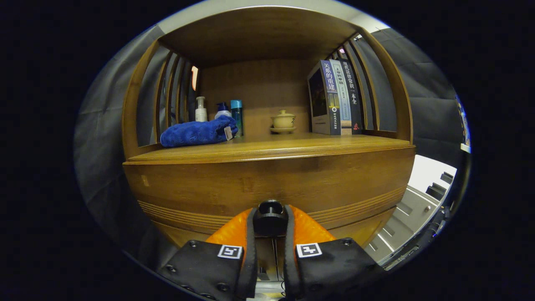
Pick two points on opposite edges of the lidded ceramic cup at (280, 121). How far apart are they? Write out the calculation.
True size ≈ 7.8 cm
Edges: (272, 122), (294, 121)
Size in the image = sqrt((294 - 272)^2 + (122 - 121)^2) = 22 px
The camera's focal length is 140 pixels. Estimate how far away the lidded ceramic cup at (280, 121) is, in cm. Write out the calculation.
Depth = focal length * true size / size in the image = 140 * 7.8 / 22 = 49.6 cm
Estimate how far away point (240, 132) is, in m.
0.502
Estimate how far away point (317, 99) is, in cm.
39.1
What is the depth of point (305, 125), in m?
0.553
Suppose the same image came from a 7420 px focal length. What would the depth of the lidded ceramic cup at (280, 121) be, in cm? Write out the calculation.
Depth = focal length * true size / size in the image = 7420 * 7.8 / 22 = 2630.7 cm
